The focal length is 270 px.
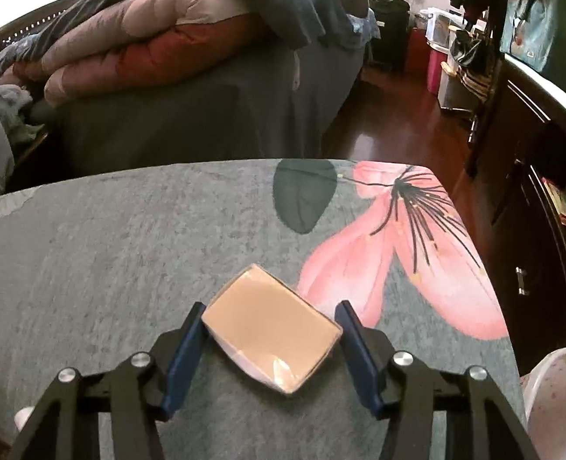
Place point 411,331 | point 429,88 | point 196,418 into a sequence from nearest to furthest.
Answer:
point 196,418 < point 411,331 < point 429,88

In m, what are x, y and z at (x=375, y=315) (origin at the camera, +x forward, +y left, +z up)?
(0.124, -0.046, -0.042)

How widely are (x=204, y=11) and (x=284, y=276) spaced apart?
1.013 feet

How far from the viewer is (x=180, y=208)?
16.9 cm

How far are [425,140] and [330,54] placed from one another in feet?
2.89

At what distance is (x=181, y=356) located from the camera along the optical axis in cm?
7.7

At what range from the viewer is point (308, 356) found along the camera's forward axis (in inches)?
3.71

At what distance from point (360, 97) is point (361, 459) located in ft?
5.92

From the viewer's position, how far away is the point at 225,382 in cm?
10.3

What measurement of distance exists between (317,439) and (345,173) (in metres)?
0.17

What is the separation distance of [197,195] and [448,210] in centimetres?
18.2

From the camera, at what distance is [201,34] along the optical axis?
0.836 ft

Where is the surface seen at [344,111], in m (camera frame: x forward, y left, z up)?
(1.390, -0.350, 0.670)

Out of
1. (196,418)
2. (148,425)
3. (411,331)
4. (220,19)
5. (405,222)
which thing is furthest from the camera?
(220,19)

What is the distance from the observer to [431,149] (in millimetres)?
1197

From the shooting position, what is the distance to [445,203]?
0.583ft

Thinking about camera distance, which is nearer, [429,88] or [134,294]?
[134,294]

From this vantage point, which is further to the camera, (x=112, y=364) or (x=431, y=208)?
(x=431, y=208)

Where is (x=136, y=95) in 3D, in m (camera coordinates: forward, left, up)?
(0.350, 0.235, 0.221)

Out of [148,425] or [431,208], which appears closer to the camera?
[148,425]

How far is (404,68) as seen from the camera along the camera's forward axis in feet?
6.40

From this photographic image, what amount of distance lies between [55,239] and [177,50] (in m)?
0.27

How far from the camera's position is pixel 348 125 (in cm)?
128.4
